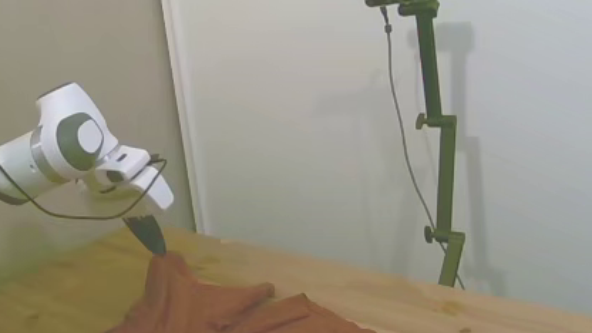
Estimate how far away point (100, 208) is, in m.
1.016
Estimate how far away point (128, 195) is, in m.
0.948
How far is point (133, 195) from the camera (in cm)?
94.1
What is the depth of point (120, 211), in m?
0.985
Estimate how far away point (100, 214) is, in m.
1.027
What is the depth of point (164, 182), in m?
0.927
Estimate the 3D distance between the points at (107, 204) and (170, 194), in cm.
13.5
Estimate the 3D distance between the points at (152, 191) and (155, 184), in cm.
1.4
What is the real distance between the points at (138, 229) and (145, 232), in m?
0.016
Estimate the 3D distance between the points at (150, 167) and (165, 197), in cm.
5.6
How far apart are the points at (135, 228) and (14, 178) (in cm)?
24.9
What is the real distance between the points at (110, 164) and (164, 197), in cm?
10.3
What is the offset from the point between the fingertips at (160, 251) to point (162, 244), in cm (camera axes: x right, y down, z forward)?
0.6, -1.4, -1.0
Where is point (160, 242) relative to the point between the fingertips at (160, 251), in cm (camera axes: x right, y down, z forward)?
0.2, -1.8, -1.6
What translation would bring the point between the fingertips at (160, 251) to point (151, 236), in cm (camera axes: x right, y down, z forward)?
-1.2, -3.1, -3.3
